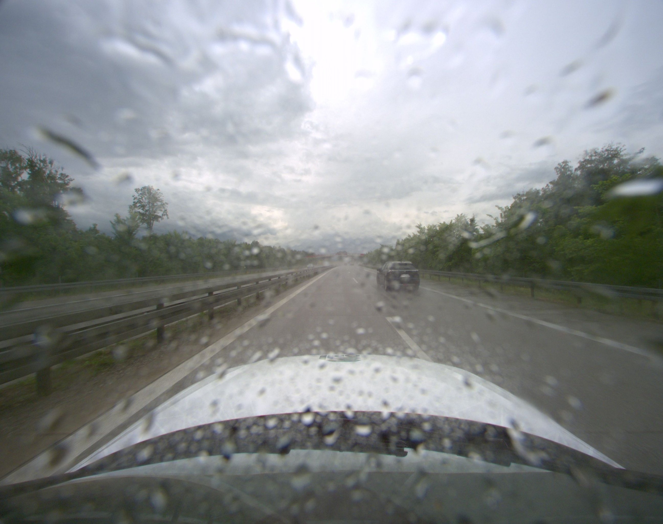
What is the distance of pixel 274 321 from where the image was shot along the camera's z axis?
659cm

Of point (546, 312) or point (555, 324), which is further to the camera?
point (546, 312)

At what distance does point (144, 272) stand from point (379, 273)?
2446 cm

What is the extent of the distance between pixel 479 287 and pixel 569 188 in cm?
4759

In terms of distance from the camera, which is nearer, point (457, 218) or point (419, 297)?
point (419, 297)

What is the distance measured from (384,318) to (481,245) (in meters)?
15.7

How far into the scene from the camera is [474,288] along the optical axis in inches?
550

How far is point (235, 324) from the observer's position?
615 centimetres

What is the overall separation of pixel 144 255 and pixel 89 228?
15.8 ft

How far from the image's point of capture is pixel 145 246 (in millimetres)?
24671

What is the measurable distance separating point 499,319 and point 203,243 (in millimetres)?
38476

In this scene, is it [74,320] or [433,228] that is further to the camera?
[433,228]

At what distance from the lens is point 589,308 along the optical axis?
7713 mm

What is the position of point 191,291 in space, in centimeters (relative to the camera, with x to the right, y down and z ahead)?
(-346, 73, 594)

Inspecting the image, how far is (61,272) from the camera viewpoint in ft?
56.9

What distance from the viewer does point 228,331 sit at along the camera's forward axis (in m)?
5.59

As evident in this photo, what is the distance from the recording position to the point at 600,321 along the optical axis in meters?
6.14

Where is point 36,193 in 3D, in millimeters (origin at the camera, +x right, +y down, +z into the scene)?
(-39357, -8657, 32560)

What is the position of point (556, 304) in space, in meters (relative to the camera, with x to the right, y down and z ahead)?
(7.64, 1.50, 8.61)

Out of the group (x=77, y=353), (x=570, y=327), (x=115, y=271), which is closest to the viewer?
(x=77, y=353)

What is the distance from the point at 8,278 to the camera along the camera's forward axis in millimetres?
14776

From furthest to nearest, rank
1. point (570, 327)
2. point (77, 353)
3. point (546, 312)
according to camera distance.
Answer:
1. point (546, 312)
2. point (570, 327)
3. point (77, 353)

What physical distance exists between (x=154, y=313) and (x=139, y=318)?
415mm
